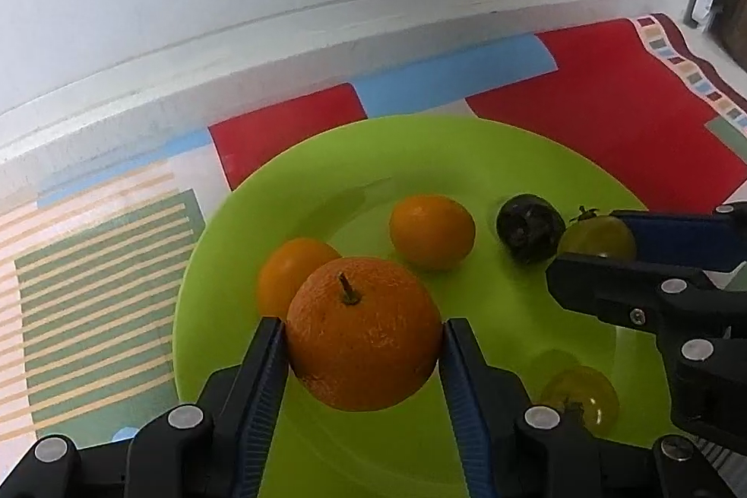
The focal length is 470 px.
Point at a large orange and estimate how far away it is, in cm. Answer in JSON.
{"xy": [362, 328], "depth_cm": 10.1}
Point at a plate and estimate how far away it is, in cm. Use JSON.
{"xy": [362, 496], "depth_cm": 13.0}
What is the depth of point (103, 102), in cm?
21.3
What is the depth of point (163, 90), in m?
0.221
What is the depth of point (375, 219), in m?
0.211
